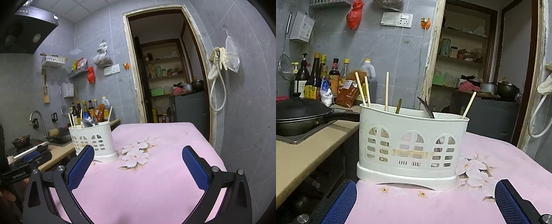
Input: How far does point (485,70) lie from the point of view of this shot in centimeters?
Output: 209 cm.
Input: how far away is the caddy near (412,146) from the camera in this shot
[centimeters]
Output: 27 cm.
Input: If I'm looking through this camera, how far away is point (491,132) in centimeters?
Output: 137 cm.
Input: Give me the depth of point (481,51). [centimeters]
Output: 216 cm.
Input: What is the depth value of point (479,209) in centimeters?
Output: 23 cm.
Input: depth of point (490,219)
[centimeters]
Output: 21 cm.
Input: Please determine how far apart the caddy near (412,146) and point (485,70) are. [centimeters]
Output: 212 cm.
